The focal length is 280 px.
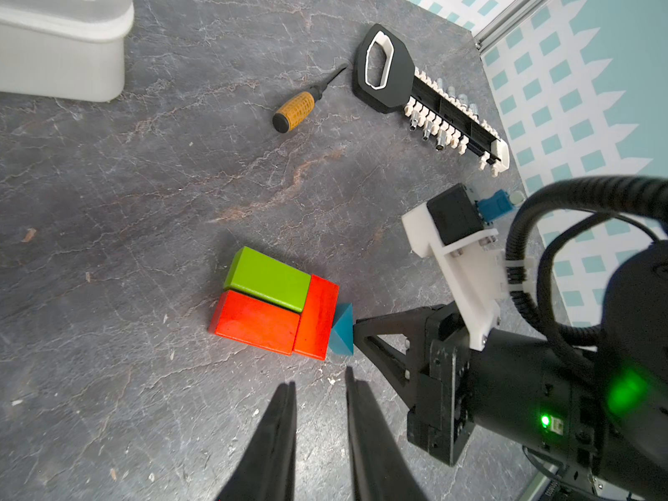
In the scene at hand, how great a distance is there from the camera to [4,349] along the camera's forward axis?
14.7cm

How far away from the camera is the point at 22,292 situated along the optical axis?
155 mm

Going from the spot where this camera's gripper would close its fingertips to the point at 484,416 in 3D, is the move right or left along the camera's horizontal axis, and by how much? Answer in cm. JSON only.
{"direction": "right", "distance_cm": 9.5}

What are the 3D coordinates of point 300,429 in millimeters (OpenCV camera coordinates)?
(-28, 136, 230)

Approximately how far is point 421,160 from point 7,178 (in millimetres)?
414

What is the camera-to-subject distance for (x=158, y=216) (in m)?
0.20

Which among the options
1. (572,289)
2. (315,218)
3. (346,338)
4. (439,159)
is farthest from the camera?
(572,289)

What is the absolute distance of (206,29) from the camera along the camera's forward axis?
0.26 meters

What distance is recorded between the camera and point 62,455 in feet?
0.50

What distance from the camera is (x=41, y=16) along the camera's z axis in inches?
5.03

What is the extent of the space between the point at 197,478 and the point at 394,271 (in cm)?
24.6

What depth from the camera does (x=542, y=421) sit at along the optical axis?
0.510 ft

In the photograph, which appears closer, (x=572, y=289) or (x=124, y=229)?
(x=124, y=229)

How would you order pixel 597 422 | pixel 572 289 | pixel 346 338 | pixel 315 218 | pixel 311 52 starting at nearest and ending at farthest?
pixel 597 422 → pixel 346 338 → pixel 315 218 → pixel 311 52 → pixel 572 289

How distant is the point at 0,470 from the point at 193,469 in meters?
0.10

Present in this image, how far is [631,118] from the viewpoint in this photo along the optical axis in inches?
20.36

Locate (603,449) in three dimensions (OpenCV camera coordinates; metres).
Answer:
(0.125, 0.087, 0.140)

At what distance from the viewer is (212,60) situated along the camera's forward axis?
25.4 centimetres

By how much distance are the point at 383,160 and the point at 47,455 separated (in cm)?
37.4

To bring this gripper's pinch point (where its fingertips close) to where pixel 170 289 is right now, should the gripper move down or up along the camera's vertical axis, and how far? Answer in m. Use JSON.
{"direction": "up", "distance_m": 0.022}

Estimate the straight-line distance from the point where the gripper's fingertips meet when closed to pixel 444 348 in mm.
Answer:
105

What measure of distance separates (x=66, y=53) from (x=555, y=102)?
771mm

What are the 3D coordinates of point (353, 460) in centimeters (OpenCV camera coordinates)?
(0.5, 5.3, 7.8)

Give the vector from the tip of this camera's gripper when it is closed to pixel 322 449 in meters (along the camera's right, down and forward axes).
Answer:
(-0.004, 0.107, 0.141)

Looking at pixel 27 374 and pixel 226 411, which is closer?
pixel 27 374

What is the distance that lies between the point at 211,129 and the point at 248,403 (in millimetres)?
216

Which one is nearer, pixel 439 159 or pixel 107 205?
pixel 107 205
